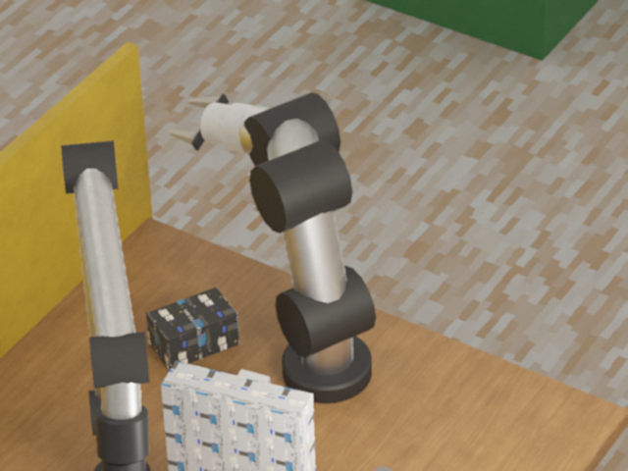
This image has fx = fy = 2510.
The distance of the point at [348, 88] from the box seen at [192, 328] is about 6 feet.
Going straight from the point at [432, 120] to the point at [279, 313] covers 6 feet.
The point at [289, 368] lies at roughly 12 feet from the camera.
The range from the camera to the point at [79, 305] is 13 feet.
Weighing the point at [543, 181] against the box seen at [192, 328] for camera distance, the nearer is the box seen at [192, 328].
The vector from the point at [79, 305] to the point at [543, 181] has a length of 5 feet.
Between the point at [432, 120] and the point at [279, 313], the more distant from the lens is the point at [432, 120].
